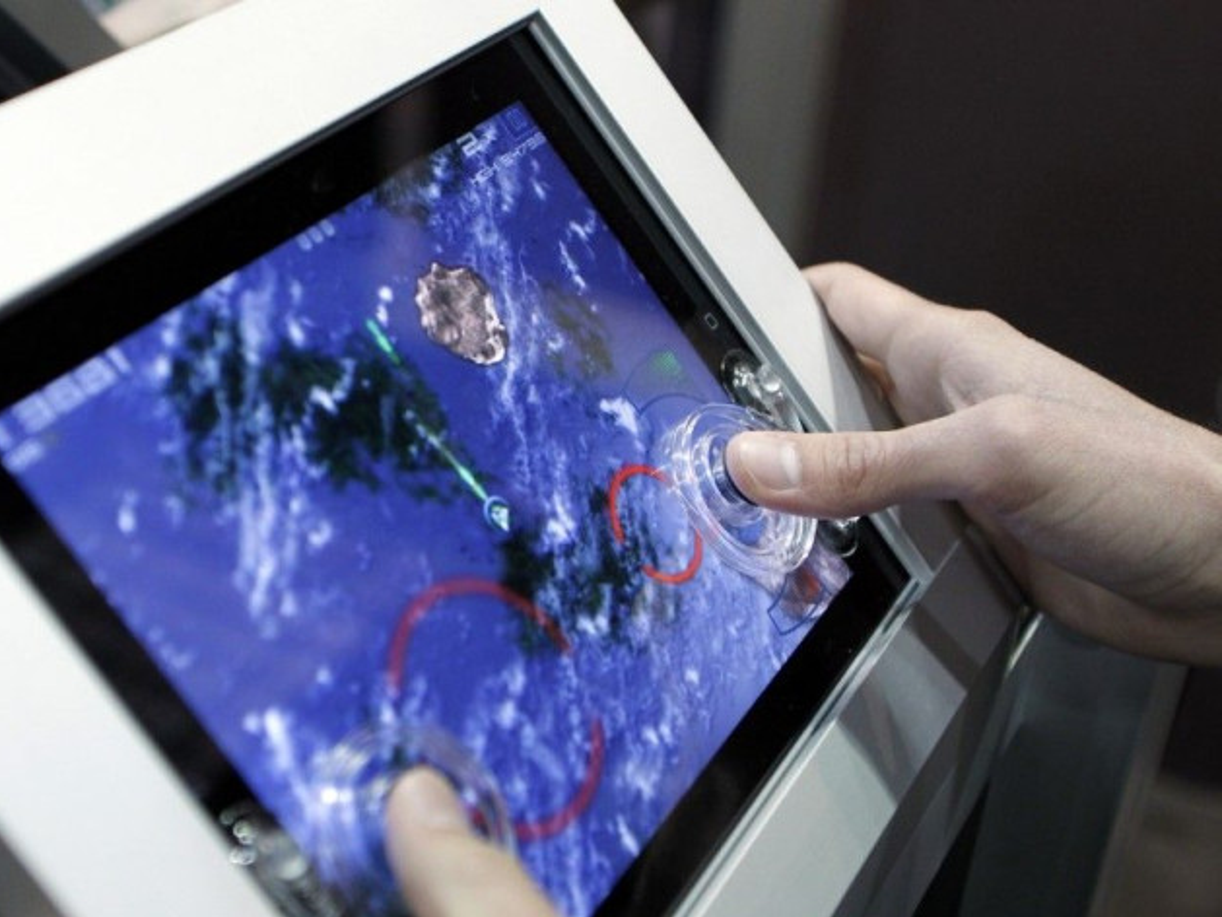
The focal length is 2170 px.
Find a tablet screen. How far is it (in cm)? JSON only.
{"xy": [410, 486], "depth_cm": 46.3}
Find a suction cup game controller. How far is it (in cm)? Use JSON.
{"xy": [725, 502], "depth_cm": 53.2}
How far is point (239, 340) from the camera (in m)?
0.44
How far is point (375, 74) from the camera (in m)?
0.48
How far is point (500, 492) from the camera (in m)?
0.48
